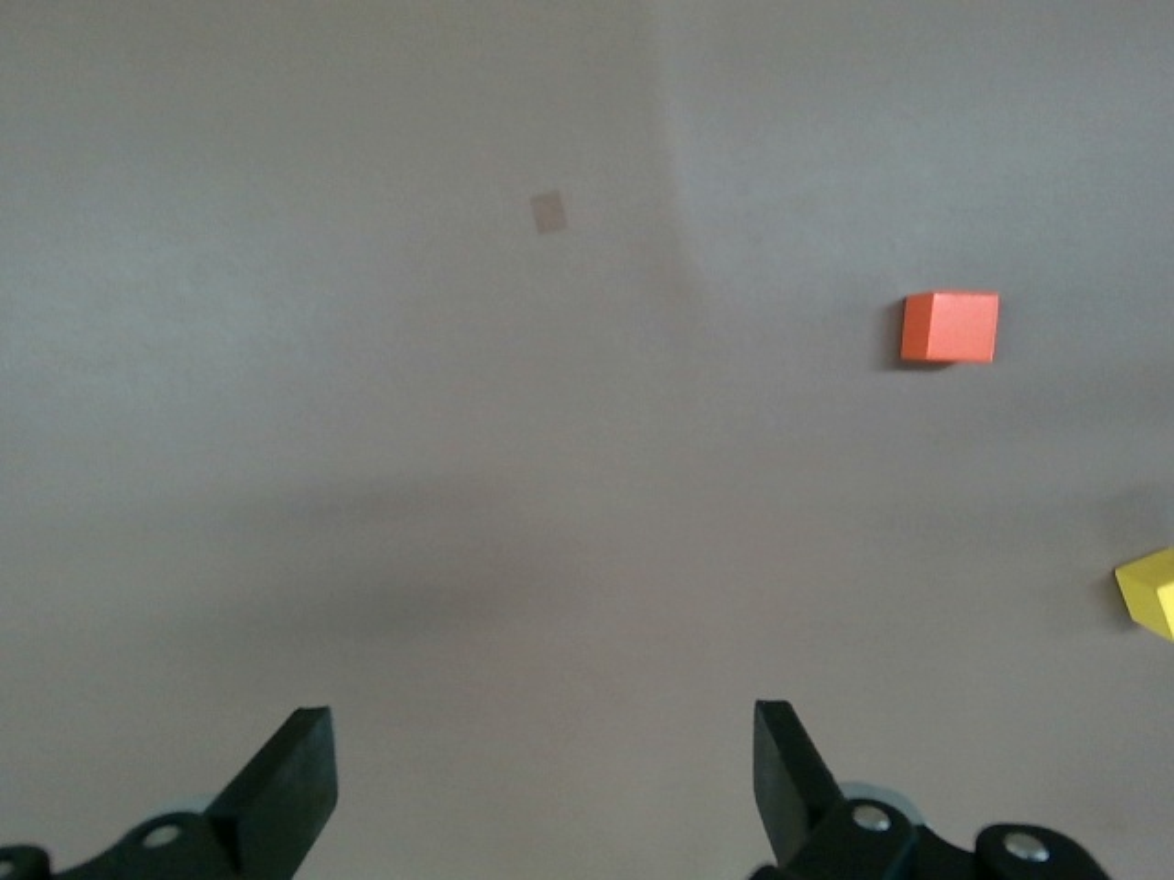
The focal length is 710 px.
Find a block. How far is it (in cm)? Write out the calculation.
Location: (951, 325)
Endpoints: (949, 359), (951, 289)
Span in pixels = √((951 - 949)² + (359 - 289)²) = 70 px
Actual span ≈ 5.0 cm
Depth = focal length × actual span / span in pixels = 710 × 5.0 / 70 = 50.7 cm
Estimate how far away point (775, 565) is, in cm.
58.5
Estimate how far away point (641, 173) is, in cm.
54.0
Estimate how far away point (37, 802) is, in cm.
63.3
